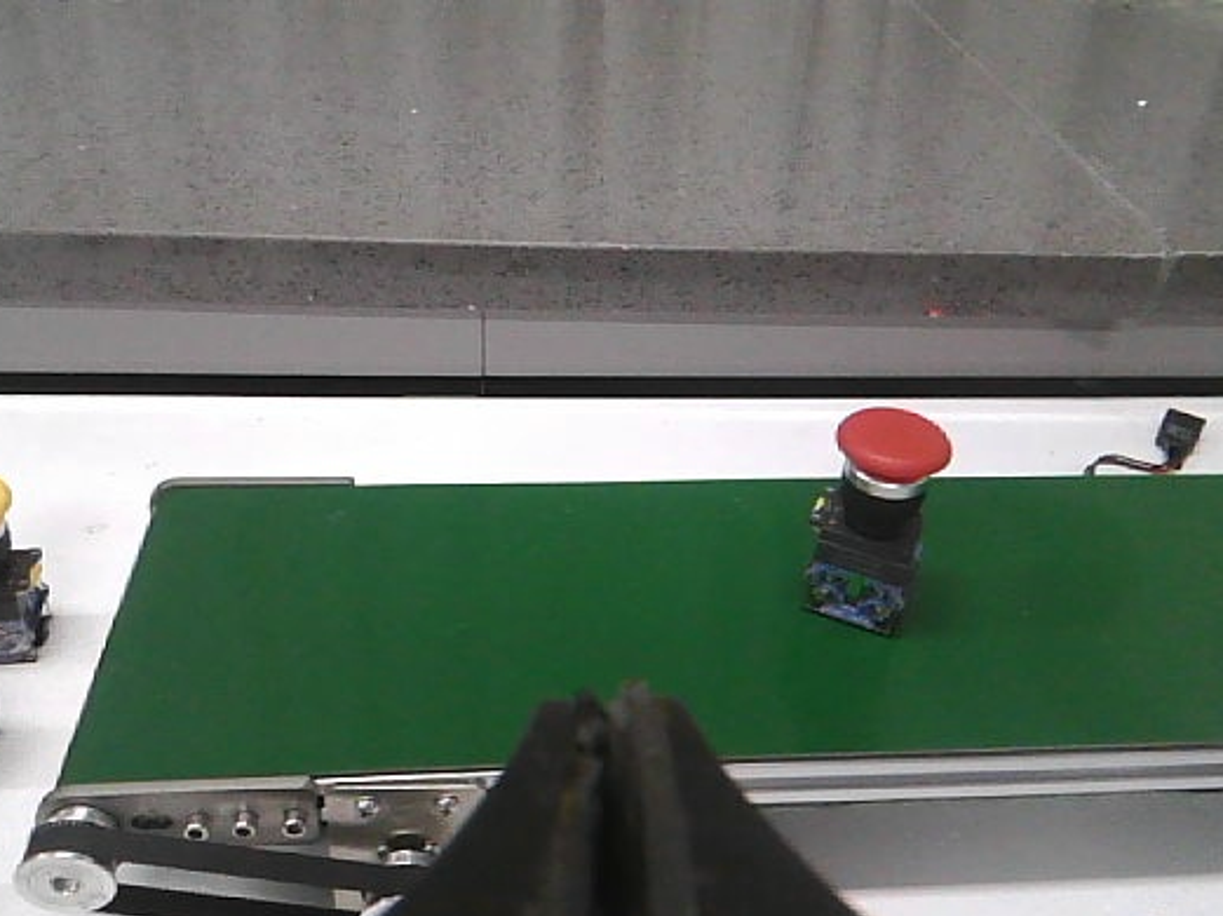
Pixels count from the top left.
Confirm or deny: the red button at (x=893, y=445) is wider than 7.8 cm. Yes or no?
no
